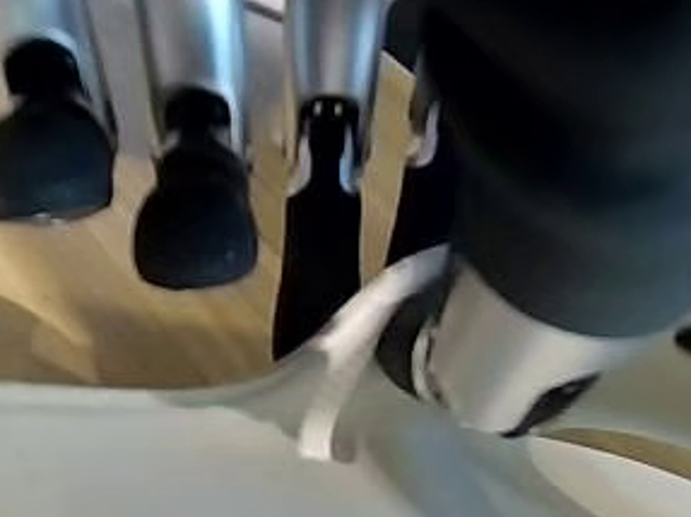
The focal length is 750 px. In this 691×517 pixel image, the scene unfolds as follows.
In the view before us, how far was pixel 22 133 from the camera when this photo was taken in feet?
0.411

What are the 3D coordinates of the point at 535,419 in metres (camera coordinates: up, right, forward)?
(-0.023, 0.027, 0.106)

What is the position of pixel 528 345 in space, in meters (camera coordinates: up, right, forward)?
(-0.010, 0.021, 0.090)

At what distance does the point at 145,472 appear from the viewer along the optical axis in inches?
5.06

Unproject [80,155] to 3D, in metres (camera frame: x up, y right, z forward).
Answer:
(0.017, -0.044, 0.129)

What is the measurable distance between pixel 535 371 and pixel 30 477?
8.3cm

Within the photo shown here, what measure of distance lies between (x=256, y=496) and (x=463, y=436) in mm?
62

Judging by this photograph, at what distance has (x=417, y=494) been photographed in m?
0.156

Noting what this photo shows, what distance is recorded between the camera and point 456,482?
16.5 centimetres

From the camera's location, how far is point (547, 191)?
70 mm

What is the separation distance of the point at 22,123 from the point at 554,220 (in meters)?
0.091

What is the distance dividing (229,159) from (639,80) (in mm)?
101

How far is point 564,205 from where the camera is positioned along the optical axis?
7.0cm

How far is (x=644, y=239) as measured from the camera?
0.233 feet

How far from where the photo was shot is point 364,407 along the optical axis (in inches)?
6.52

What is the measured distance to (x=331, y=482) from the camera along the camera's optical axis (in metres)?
0.147
